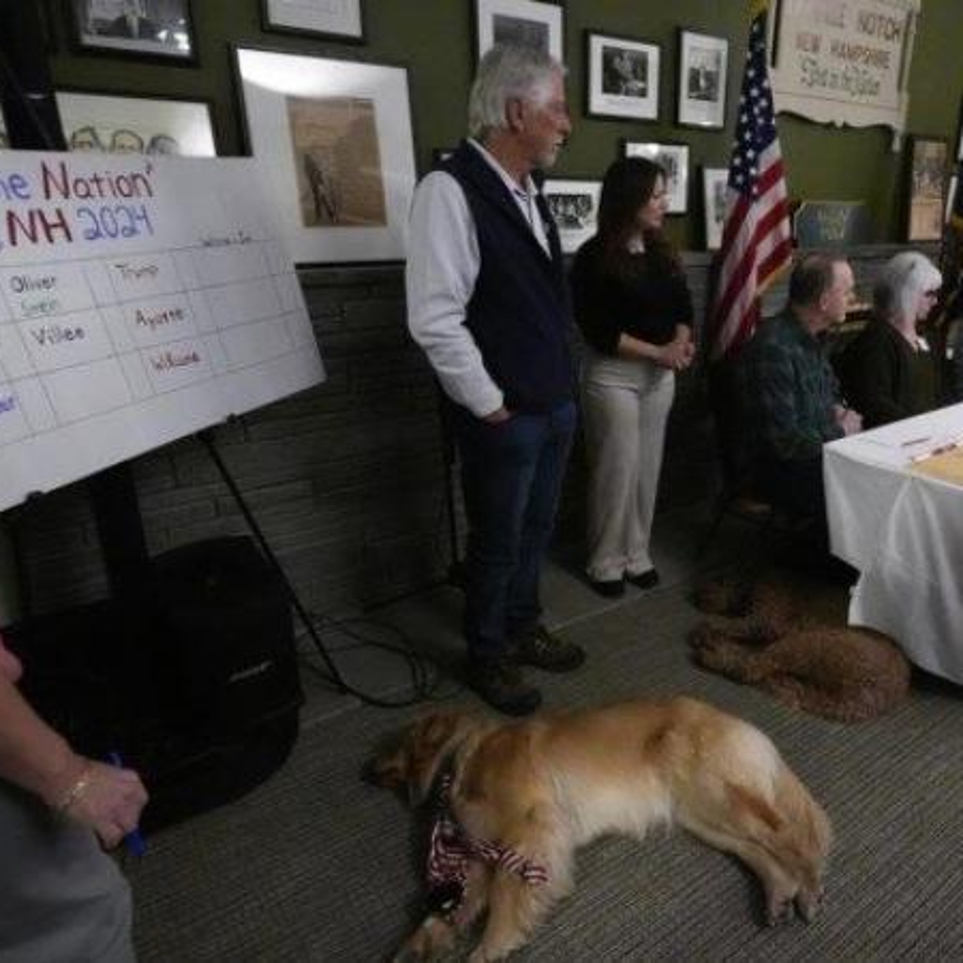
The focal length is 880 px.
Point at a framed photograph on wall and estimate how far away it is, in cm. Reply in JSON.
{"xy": [75, 120], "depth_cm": 258.1}
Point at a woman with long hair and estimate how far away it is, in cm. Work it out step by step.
Pixel: (628, 367)
Endpoints: (619, 593), (636, 157)
Size in pixels = sqrt((636 - 619)**2 + (593 - 157)**2) = 436 px
Actual size ~ 158.2 cm
Distance = focal length * actual size / size in pixels = 880 * 158.2 / 436 = 319.3 cm
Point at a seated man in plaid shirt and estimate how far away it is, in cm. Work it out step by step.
Pixel: (801, 401)
Endpoints: (797, 559), (805, 255)
Size in pixels = sqrt((805 - 797)**2 + (559 - 255)**2) = 304 px
Actual size ~ 107.7 cm
Distance = focal length * actual size / size in pixels = 880 * 107.7 / 304 = 311.8 cm
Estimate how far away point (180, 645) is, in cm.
222.4
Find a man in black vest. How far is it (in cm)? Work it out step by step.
Pixel: (503, 354)
Endpoints: (491, 52), (510, 713)
Size in pixels = sqrt((510 - 491)**2 + (713 - 52)**2) = 661 px
Actual size ~ 184.3 cm
Distance = focal length * actual size / size in pixels = 880 * 184.3 / 661 = 245.4 cm
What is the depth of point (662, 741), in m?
2.20
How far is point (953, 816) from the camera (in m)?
2.33
